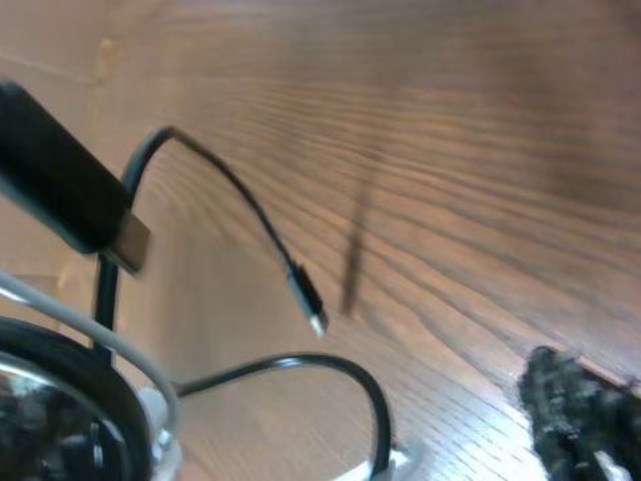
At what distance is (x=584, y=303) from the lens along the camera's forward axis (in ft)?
0.54

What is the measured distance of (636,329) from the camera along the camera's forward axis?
151mm

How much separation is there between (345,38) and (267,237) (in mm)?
147

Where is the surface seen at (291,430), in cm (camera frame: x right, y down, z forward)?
(-1.9, 12.4, 28.2)

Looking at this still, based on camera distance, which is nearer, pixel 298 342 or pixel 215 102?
pixel 298 342

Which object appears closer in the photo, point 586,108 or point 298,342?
point 586,108

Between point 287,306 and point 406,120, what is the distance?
14.4cm

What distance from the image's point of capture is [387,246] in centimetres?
23.7

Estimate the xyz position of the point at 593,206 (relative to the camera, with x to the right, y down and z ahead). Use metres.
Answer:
(0.103, -0.013, 0.164)

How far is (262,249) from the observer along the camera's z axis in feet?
1.08

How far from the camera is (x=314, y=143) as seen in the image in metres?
0.29

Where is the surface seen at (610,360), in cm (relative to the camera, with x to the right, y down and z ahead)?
(10.3, 4.3, 15.5)

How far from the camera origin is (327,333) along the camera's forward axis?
0.27 meters

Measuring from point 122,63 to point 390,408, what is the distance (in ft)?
2.24

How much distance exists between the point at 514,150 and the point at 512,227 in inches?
1.34

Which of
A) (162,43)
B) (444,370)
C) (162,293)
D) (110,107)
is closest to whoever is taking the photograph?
(444,370)

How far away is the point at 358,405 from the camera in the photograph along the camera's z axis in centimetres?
24.2

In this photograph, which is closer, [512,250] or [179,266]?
[512,250]

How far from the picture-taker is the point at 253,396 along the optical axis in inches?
12.56

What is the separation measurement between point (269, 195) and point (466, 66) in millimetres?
168

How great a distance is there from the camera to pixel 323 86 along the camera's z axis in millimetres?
291

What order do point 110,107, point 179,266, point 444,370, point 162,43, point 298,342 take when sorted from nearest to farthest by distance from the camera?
point 444,370, point 298,342, point 179,266, point 162,43, point 110,107

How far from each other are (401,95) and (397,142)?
0.086 feet
